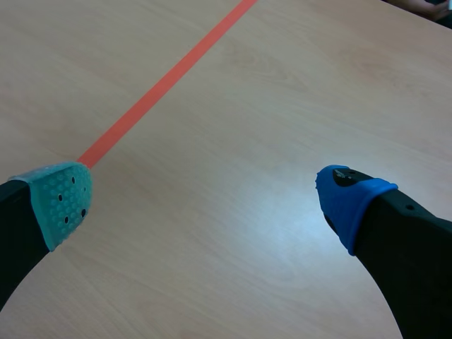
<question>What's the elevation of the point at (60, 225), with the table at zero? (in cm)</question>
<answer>Measured up from the table, the point at (60, 225) is at 19 cm.</answer>
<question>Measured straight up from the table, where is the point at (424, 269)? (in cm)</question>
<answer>Measured up from the table, the point at (424, 269) is at 22 cm.</answer>
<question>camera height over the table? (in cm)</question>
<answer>The camera is 29 cm above the table.</answer>
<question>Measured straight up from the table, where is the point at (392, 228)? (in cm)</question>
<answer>The point at (392, 228) is 22 cm above the table.</answer>
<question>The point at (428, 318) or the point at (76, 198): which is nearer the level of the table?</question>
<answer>The one that's lower is the point at (76, 198).</answer>
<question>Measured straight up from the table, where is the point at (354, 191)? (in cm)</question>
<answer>Relative to the table, the height of the point at (354, 191) is 21 cm.</answer>
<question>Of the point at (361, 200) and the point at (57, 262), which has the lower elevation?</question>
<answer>Of the point at (361, 200) and the point at (57, 262), the point at (57, 262) is lower.</answer>
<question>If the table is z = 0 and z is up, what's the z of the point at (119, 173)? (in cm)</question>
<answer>Relative to the table, the height of the point at (119, 173) is 0 cm.</answer>
